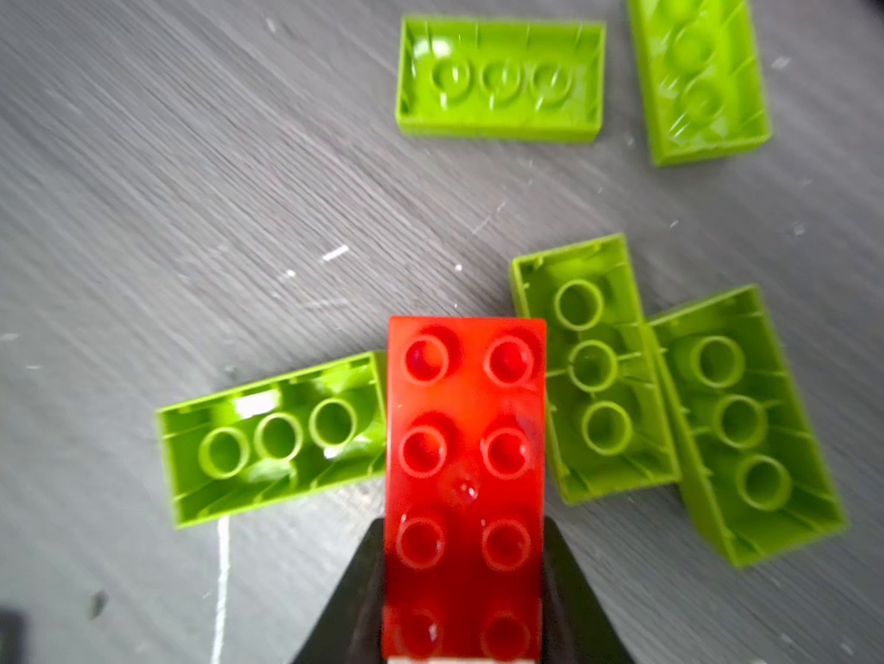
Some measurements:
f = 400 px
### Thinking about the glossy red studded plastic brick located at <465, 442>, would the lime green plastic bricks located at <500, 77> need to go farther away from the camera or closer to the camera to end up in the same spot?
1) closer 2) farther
1

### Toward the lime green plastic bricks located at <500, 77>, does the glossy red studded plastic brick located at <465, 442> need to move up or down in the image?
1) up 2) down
1

